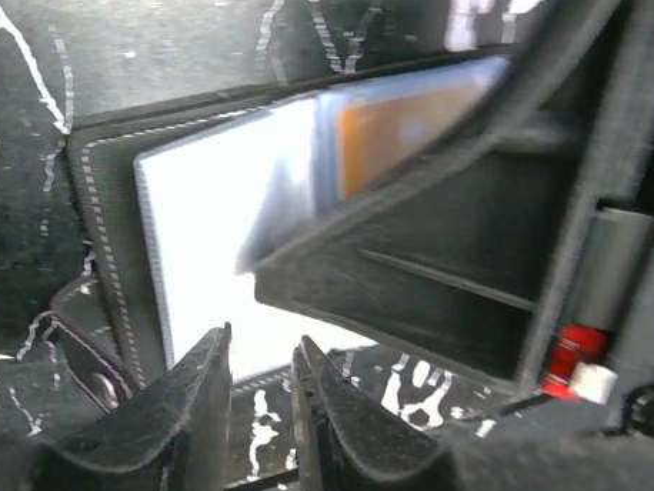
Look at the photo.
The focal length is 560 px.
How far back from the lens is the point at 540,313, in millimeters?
135

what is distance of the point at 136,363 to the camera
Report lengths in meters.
0.175

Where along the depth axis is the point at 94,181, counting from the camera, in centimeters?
15.0

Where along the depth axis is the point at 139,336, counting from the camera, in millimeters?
172

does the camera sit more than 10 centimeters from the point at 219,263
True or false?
True.

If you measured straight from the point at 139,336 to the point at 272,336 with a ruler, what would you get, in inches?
1.8

